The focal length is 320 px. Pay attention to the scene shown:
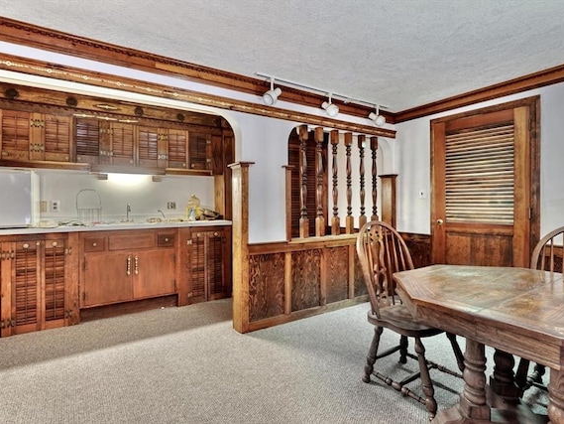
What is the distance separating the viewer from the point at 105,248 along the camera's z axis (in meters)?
3.30

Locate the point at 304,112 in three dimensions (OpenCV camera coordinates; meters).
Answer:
(0.23, -1.03, 3.37)

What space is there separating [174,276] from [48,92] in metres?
2.33

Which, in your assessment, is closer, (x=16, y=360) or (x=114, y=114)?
(x=16, y=360)

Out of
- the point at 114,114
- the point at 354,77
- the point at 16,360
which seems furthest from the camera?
the point at 114,114

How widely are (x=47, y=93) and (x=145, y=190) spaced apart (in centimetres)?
148

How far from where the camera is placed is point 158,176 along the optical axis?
421 centimetres

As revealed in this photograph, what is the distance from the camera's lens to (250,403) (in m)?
1.88

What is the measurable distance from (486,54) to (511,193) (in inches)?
54.7

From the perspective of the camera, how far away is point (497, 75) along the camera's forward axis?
119 inches

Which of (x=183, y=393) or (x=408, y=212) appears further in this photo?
(x=408, y=212)

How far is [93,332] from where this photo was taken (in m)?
2.92

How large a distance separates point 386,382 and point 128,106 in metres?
3.68

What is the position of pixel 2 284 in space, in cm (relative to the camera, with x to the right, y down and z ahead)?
(-252, 65, 279)

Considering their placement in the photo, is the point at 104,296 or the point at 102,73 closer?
the point at 102,73

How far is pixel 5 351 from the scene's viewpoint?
250 cm

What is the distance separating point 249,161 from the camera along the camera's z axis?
300cm

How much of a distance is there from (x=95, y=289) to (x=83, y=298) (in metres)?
0.13

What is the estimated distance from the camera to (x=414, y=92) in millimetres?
3419

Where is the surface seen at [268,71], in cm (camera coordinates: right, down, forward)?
(-13, -122, 281)

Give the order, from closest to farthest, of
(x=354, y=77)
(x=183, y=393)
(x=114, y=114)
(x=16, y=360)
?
(x=183, y=393) → (x=16, y=360) → (x=354, y=77) → (x=114, y=114)

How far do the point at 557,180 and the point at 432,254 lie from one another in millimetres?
1358

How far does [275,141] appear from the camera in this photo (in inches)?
125
